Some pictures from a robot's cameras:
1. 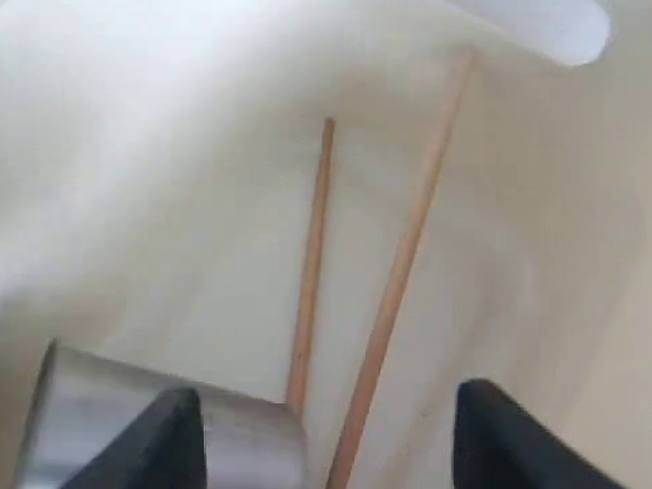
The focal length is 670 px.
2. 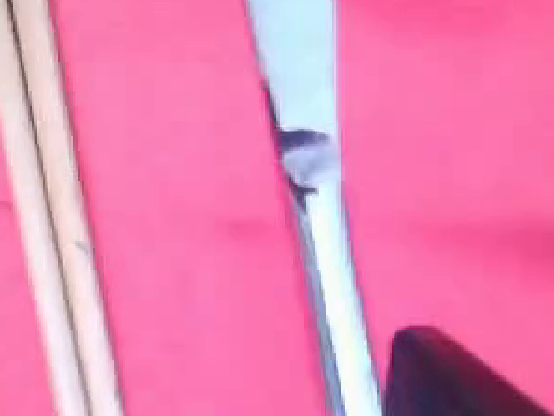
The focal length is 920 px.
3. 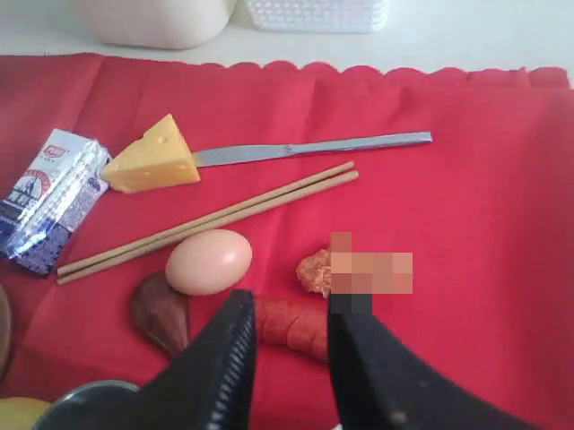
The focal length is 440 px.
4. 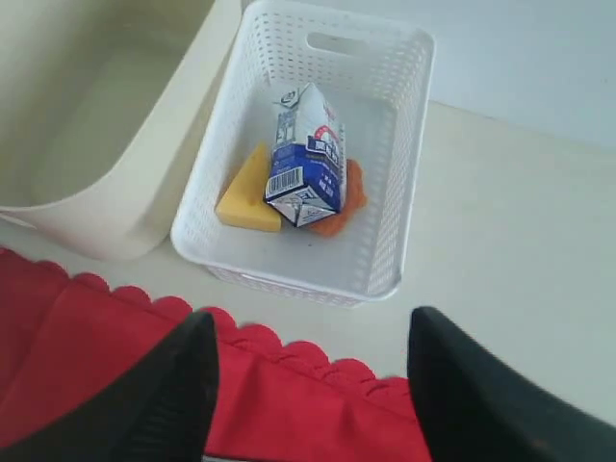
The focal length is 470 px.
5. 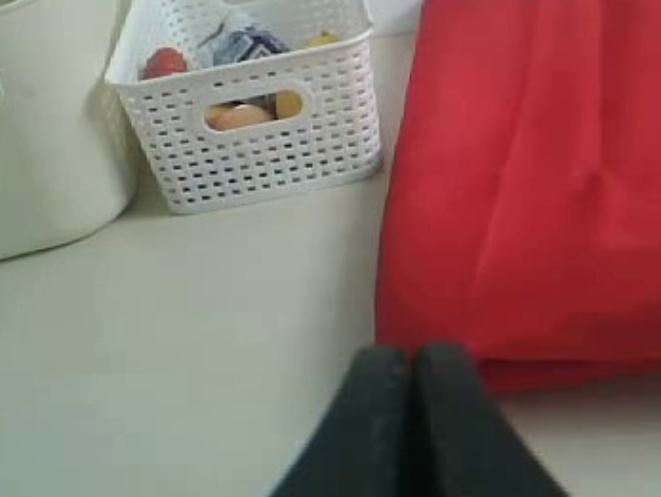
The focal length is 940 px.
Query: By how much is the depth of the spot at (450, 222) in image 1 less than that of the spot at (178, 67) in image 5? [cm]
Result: 24.3 centimeters.
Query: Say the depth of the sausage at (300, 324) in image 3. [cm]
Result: ~26.8 centimeters.
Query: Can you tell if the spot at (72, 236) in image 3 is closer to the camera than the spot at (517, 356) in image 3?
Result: Nope.
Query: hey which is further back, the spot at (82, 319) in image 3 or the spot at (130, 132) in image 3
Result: The spot at (130, 132) in image 3.
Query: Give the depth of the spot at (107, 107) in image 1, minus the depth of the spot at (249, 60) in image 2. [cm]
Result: 5.5 centimeters.
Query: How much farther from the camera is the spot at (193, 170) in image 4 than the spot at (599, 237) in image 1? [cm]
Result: 8.1 centimeters.
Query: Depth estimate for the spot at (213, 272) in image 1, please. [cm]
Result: ~28.3 centimeters.
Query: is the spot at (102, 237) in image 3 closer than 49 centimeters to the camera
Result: Yep.
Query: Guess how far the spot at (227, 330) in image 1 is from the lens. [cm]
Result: ~27.4 centimeters.
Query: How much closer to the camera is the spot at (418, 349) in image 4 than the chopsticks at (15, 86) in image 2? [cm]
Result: 4.1 centimeters.
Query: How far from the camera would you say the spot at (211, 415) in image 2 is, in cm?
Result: ~19.3 centimeters.
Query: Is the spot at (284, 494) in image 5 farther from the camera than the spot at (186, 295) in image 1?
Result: Nope.
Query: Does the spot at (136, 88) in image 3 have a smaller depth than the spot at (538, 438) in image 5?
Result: Nope.
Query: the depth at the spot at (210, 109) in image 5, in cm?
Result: ~50.8 centimeters.
